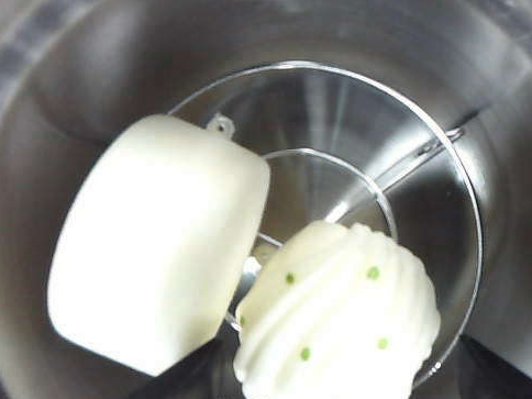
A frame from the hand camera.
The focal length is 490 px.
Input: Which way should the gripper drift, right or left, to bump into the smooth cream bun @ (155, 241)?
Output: Left.
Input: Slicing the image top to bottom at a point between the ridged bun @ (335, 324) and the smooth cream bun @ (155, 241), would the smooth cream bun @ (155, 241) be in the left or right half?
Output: Left.
